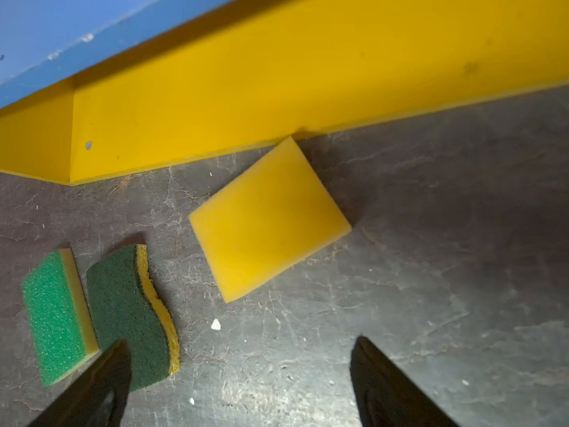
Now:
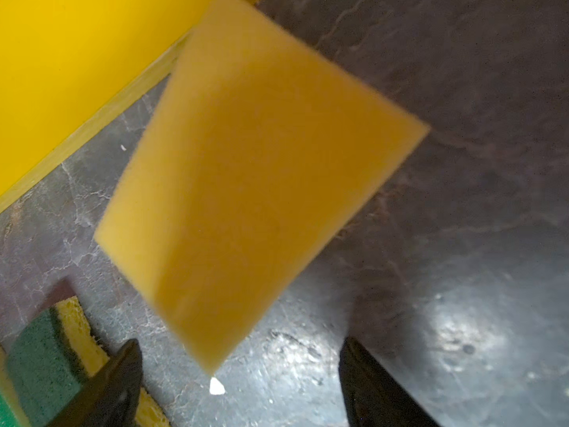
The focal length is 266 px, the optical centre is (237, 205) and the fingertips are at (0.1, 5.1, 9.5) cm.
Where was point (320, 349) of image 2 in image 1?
[281, 318]
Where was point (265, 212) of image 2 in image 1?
[279, 236]
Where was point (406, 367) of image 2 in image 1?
[321, 339]
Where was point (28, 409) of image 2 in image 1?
[96, 300]
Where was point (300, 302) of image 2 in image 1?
[279, 290]
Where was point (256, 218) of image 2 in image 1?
[274, 236]
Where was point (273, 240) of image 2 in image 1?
[279, 248]
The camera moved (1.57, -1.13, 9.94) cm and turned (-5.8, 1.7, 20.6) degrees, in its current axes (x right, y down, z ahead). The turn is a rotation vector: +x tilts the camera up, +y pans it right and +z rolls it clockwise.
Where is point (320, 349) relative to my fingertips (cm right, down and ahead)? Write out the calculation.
Same point in image 1: (281, 318)
Lens distortion: small
Without the rotation = (281, 318) rotated by (5.8, -1.7, -20.6) degrees = (303, 267)
Parallax in y = 267 - 349 = -82 px
Pixels from centre = 267 - 205 = 62 px
Depth = (focal length × move down - pixels from centre × move ahead) / parallax = (266 × (-1.13) - 62 × 9.94) / (-82) = (-300.58 - 616.28) / (-82) = -916.86 / (-82) = 11.2 cm
Right of the camera ≈ 3.5 cm
Down from the camera ≈ 5.7 cm
From the fingertips = (right, down, depth) - fingertips = (3.5, 5.7, 11.2) - (0.1, 5.1, 9.5) = (3.4, 0.6, 1.7) cm
Between the fingers? maybe
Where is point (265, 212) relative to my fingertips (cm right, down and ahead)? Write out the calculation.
Same point in image 1: (279, 236)
Lens distortion: small, but non-square pixels can throw off triangulation
Depth ≈ 7.9 cm
Right of the camera = (x - centre x) × depth / focal length = (265 - 237) × 7.9 / 266 = 0.8 cm
Down from the camera = (y - centre y) × depth / focal length = (212 - 205) × 7.9 / 266 = 0.2 cm
From the fingertips = (right, down, depth) - fingertips = (0.8, 0.2, 7.9) - (0.1, 5.1, 9.5) = (0.7, -4.9, -1.6) cm
Between the fingers? no
